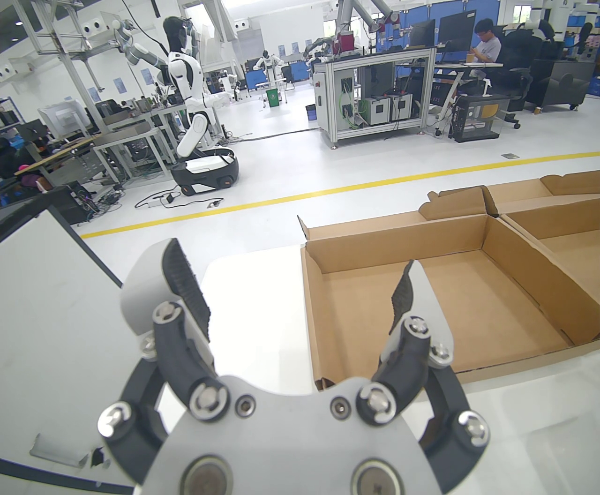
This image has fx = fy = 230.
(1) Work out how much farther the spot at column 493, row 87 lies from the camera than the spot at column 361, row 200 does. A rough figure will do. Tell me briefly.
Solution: Something like 2 ft.
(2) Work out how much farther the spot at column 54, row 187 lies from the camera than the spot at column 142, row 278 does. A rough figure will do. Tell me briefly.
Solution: Something like 8 ft.
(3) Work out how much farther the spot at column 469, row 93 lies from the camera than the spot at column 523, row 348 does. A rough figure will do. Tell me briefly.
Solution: Something like 7 ft.
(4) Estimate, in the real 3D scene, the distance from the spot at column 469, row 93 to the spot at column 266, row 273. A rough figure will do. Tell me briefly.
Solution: Estimated: 11 ft.
